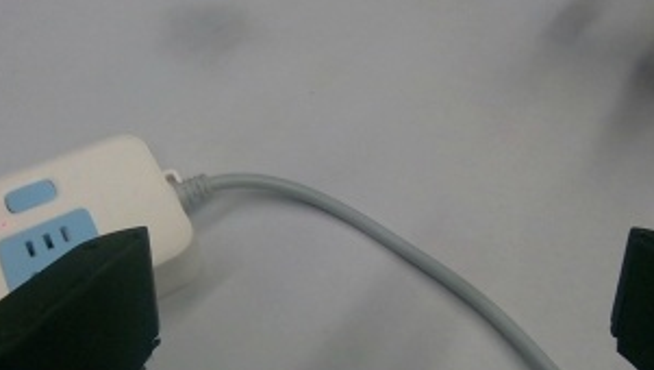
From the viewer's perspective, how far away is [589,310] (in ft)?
0.72

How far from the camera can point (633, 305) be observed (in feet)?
0.26

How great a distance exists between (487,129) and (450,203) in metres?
0.06

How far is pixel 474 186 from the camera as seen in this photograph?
0.26 m

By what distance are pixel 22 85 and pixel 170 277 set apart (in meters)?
0.16

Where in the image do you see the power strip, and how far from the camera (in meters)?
(11,244), 0.182 meters

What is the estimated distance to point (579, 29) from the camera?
1.143ft

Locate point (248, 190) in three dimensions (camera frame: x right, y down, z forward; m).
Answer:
(-0.039, 0.003, 0.241)

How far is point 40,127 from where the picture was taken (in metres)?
0.25

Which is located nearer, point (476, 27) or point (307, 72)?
point (307, 72)

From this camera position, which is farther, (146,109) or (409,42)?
(409,42)

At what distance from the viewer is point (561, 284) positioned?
0.23 m

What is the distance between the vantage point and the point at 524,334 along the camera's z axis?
0.669 feet

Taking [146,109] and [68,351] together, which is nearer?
[68,351]

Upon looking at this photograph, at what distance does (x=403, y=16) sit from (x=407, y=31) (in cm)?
1.7

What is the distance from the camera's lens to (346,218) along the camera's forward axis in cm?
23.3

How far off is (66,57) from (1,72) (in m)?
0.04

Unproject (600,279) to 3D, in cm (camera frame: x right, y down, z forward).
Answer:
(13.7, 4.7, 22.8)
